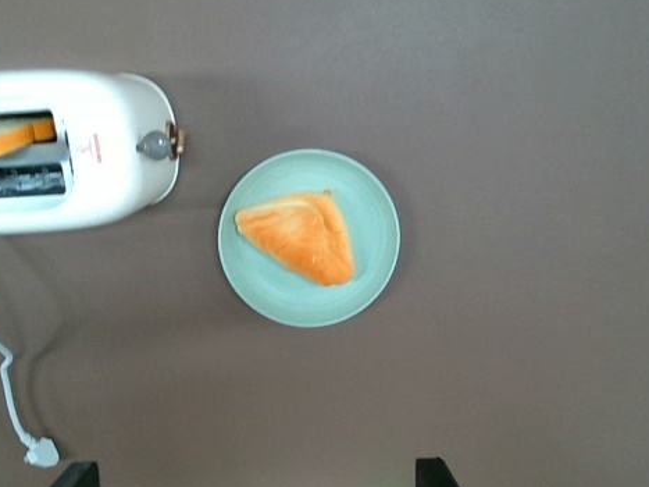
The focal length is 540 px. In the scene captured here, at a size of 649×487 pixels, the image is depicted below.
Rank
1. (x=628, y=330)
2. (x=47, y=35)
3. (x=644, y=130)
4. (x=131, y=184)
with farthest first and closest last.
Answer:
(x=628, y=330) → (x=644, y=130) → (x=47, y=35) → (x=131, y=184)

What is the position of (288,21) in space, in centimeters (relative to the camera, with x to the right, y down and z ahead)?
(-3.8, -22.8, 56.0)

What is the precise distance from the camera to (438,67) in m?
0.577

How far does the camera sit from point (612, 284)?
641 mm

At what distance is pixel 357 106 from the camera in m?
0.582

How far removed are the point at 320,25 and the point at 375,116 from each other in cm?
10.8

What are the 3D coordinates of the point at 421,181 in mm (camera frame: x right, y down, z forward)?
(107, -68, 603)

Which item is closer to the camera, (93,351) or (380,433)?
(93,351)

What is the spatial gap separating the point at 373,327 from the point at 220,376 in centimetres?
19.6

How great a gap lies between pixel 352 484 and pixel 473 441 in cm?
16.6

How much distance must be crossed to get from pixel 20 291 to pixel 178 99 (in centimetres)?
29.5

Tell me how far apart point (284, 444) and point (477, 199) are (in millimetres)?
382

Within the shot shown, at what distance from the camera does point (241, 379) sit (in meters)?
0.648

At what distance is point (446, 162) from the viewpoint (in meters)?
0.599

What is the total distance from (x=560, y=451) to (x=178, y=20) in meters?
0.688

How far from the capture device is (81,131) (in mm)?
418

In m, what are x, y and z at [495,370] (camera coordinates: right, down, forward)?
(0.209, 0.157, 0.659)

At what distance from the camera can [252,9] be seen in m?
0.556

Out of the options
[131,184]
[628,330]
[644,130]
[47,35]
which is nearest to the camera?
[131,184]

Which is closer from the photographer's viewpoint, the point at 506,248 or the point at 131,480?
the point at 506,248

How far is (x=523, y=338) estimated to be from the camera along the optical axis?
65.1cm

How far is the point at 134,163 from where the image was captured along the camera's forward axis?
436 mm
